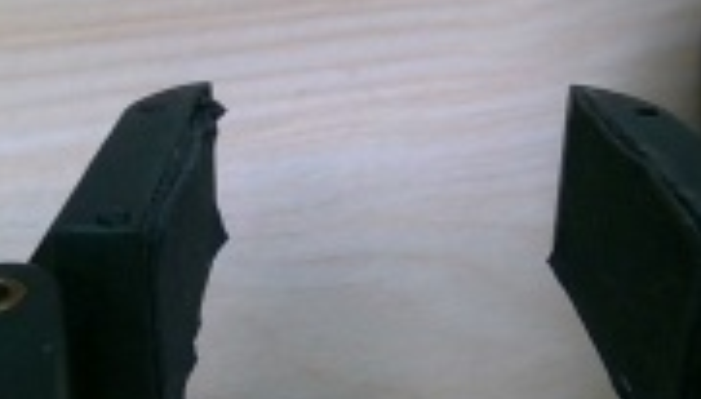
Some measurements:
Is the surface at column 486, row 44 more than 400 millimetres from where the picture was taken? no
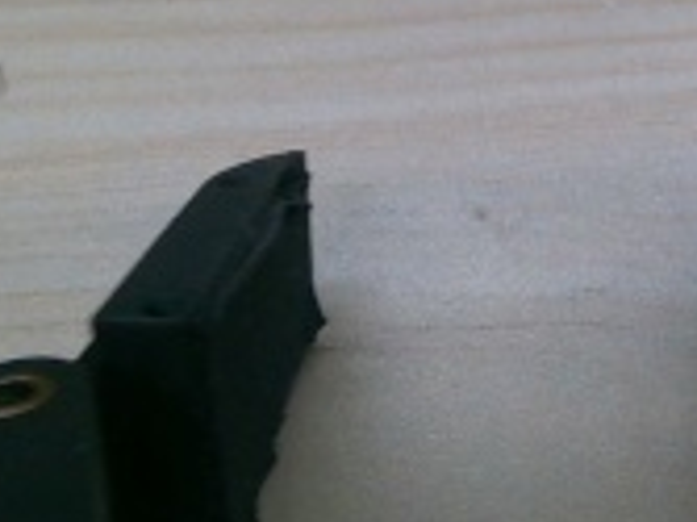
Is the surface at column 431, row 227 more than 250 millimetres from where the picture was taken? no
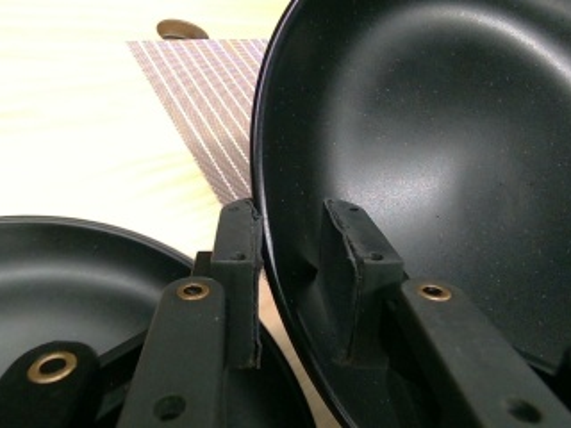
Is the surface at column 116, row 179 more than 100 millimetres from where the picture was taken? yes
